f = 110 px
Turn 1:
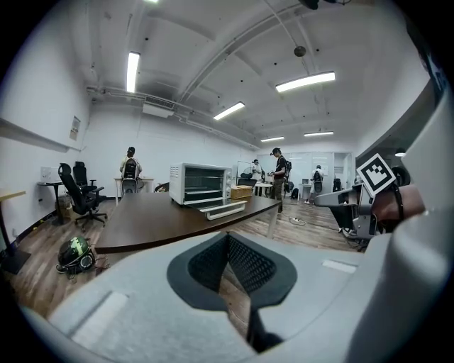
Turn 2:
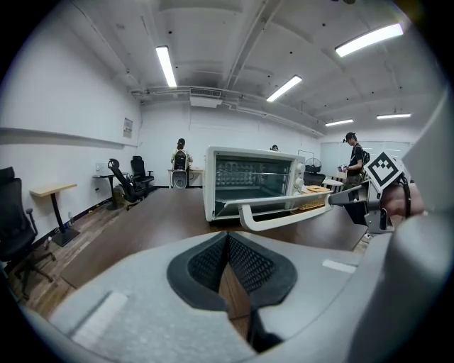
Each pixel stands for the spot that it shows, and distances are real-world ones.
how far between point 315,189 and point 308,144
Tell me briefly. Straight-line distance, point 315,189 to point 308,144: 18.1 feet.
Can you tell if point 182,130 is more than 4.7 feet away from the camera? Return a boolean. True
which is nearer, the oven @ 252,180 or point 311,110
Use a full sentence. Checking the oven @ 252,180 against point 311,110, the one with less depth is the oven @ 252,180.
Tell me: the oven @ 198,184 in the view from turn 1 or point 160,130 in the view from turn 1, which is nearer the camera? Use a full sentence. Between the oven @ 198,184 in the view from turn 1 and point 160,130 in the view from turn 1, the lens is nearest to the oven @ 198,184 in the view from turn 1.
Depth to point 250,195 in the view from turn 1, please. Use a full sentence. Measured from the camera, point 250,195 in the view from turn 1 is 3.7 feet away.
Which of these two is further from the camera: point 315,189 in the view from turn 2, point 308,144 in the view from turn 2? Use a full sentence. Of point 315,189 in the view from turn 2 and point 308,144 in the view from turn 2, the one with the larger depth is point 308,144 in the view from turn 2.
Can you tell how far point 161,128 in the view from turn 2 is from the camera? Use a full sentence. The depth of point 161,128 in the view from turn 2 is 10.2 feet.
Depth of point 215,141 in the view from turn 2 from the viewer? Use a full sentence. The picture puts point 215,141 in the view from turn 2 at a depth of 11.7 feet.
